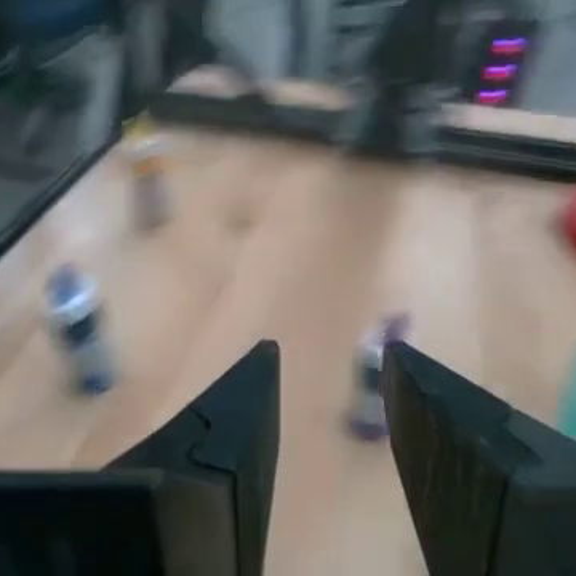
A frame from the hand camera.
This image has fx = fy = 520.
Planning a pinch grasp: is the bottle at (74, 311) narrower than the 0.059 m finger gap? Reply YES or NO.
YES.
